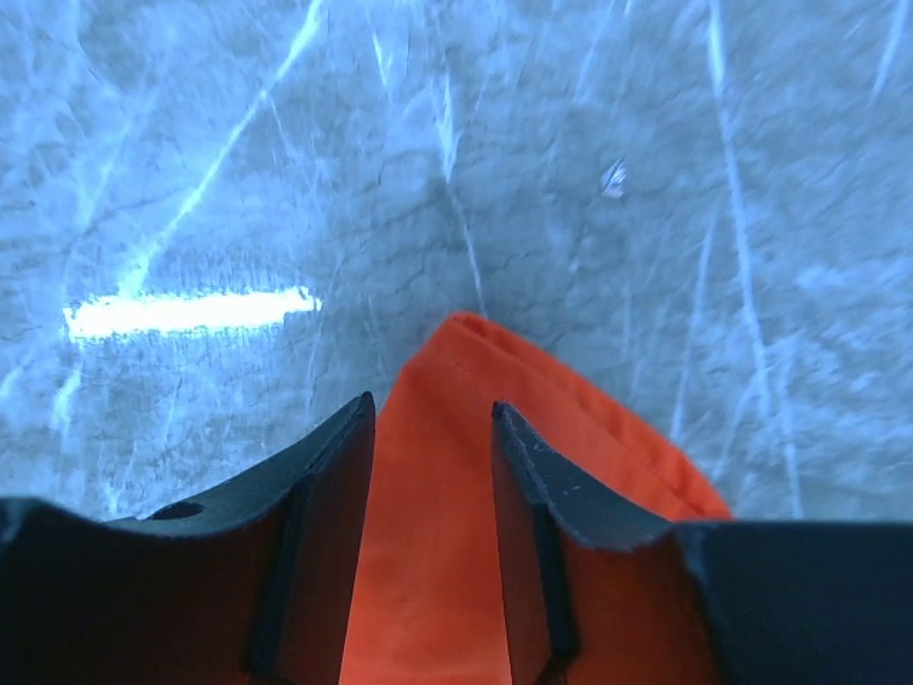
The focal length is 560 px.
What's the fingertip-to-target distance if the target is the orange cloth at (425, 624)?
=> The gap is 86mm.
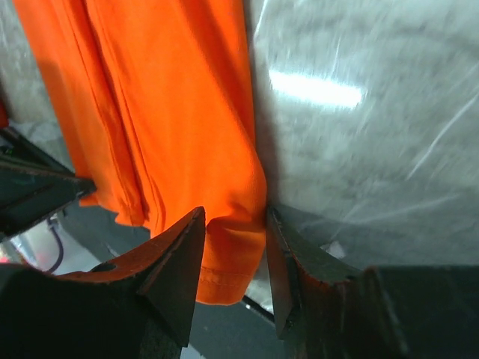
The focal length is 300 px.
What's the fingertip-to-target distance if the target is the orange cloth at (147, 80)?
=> The gap is 88mm.
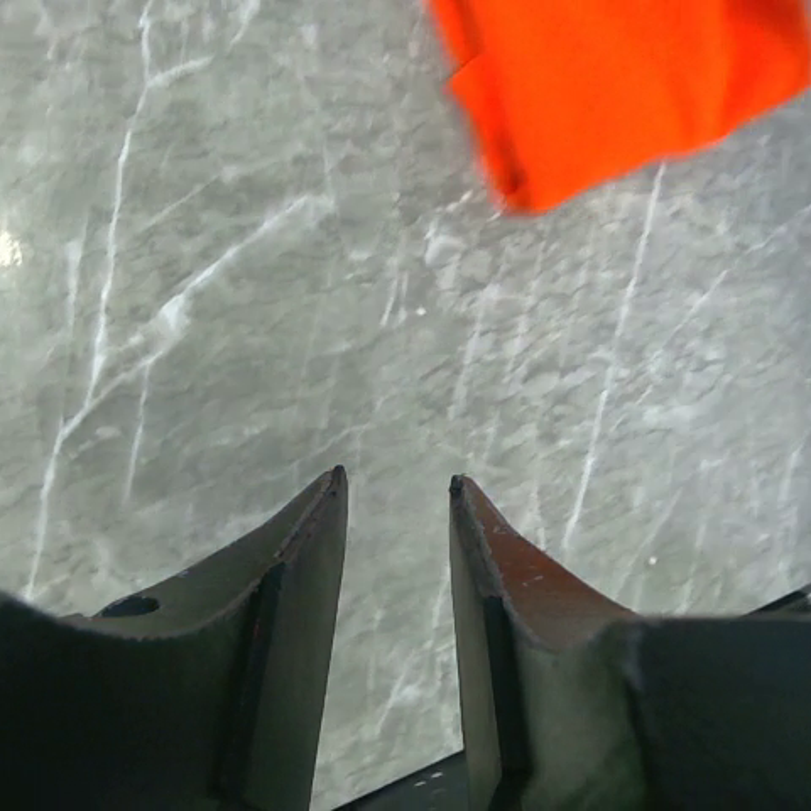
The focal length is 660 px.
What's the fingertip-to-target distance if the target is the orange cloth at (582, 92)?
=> The gap is 283mm.
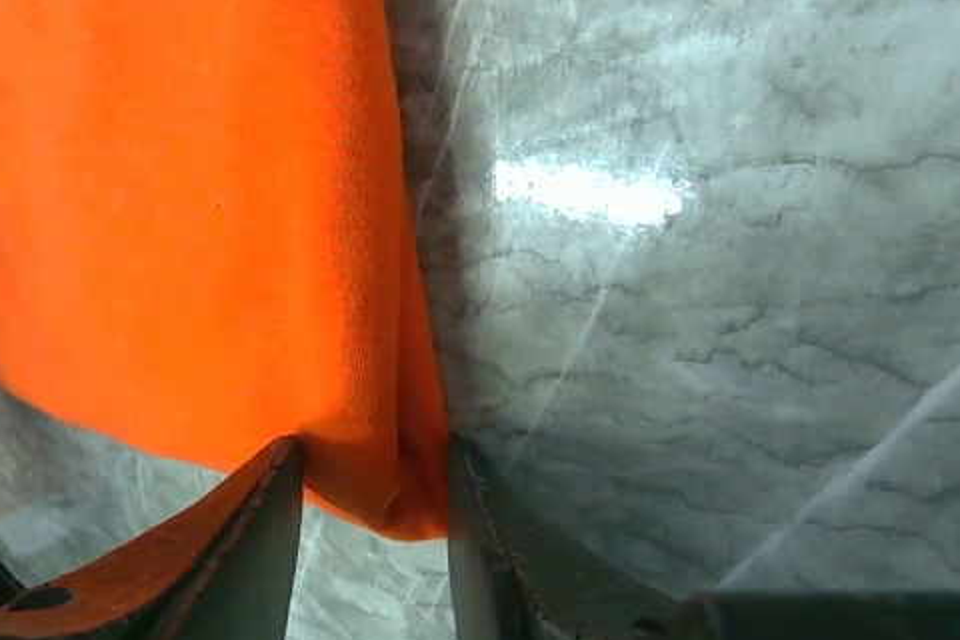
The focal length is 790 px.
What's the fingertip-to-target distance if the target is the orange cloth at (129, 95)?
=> The gap is 90mm.
